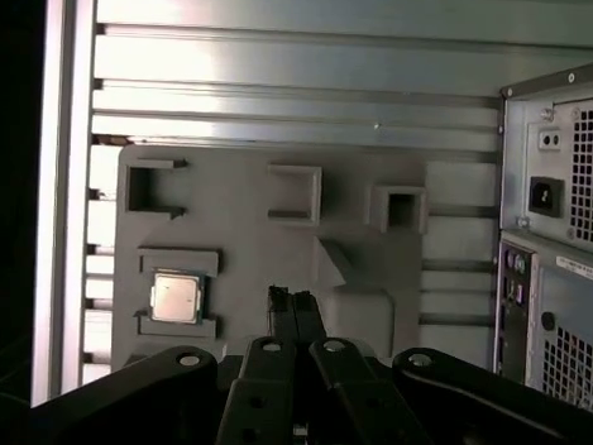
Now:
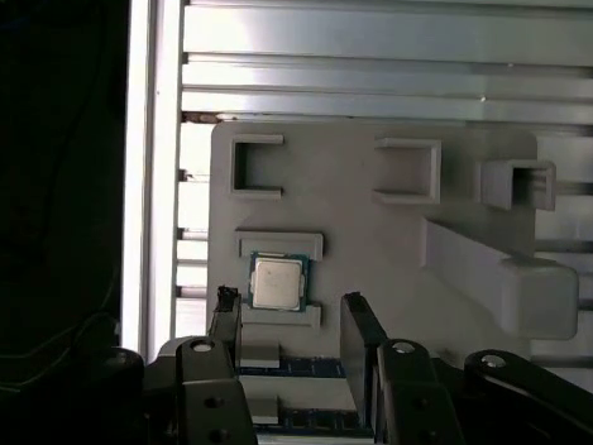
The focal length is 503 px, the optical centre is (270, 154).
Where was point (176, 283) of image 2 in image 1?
[85, 296]
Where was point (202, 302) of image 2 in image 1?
[109, 313]
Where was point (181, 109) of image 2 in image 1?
[92, 132]
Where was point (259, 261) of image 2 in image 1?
[159, 276]
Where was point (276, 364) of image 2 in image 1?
hidden
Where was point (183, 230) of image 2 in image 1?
[95, 246]
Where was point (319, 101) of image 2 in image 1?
[221, 126]
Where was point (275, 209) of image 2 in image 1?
[174, 228]
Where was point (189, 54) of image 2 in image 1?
[102, 80]
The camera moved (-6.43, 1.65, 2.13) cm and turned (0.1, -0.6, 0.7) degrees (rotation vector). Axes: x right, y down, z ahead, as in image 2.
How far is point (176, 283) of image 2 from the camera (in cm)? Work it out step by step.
Same point in image 1: (85, 296)
Lens distortion: small
With the camera's turn undone = (85, 296) rotated by (-0.1, 0.6, -0.7) degrees = (93, 299)
Disparity in x = 93 - 176 = -83 px
Pixels from centre = 93 - 270 = -177 px
Depth = (focal length * move right - pixels from centre * move ahead) / disparity = (503 * (-6.43) - (-177) * 2.13) / (-83) = (-3234.29 - (-377.01)) / (-83) = -2857.28 / (-83) = 34.4 cm
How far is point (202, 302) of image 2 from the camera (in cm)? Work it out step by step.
Same point in image 1: (109, 313)
Lens distortion: small
With the camera's turn undone = (109, 313) rotated by (-0.1, 0.6, -0.7) degrees = (117, 315)
Disparity in x = 117 - 202 = -85 px
Pixels from centre = 117 - 270 = -153 px
Depth = (focal length * move right - pixels from centre * move ahead) / disparity = (503 * (-6.43) - (-153) * 2.13) / (-85) = (-3234.29 - (-325.89)) / (-85) = -2908.4 / (-85) = 34.2 cm
